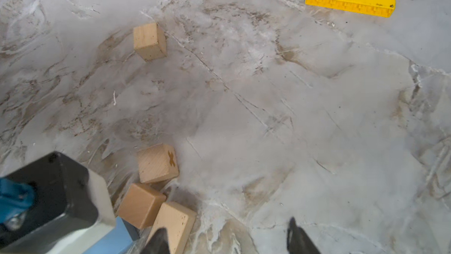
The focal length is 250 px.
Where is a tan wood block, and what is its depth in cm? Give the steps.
Position in the image: (156, 159)
Opposite edges: (153, 146), (160, 180)
Apparent size = sqrt((160 - 153)^2 + (180 - 146)^2) = 35 px
Physical size: about 3.2 cm
Depth = focal length * physical size / apparent size = 250 * 3.2 / 35 = 22.9 cm
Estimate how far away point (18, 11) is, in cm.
38.4
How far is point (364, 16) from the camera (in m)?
0.295
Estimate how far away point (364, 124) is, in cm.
25.9
